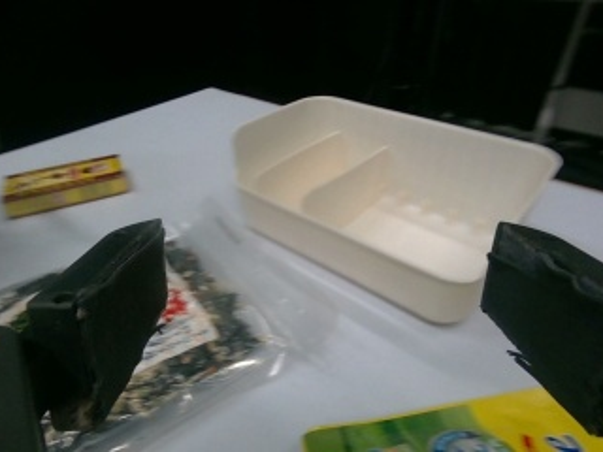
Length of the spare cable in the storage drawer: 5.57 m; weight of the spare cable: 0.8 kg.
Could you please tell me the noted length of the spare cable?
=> 5.57 m
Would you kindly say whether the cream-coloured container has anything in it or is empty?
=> The cream-coloured container looks empty.
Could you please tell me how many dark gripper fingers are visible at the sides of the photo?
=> There are two dark gripper fingers visible.
how far is the white divided tray seen at 394,198 from the small yellow-brown box seen at 63,185 in real life
Use a full sentence.
=> The estimated distance from the white divided tray seen at 394,198 to the small yellow-brown box seen at 63,185 is 34.3 cm.
how far away is point 187,181 from the camera in this shot
Use a full sentence.
=> From the viewpoint of this photo, point 187,181 is 46.7 cm away.
Which one is more distant from the lens: the yellow-green pouch seen at 468,428 or the small yellow-brown box seen at 63,185? Use a full sentence.
=> Between the small yellow-brown box seen at 63,185 and the yellow-green pouch seen at 468,428, the one that lies farther from the camera is the small yellow-brown box.
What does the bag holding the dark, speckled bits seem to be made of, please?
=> It seems to be made of clear plastic.
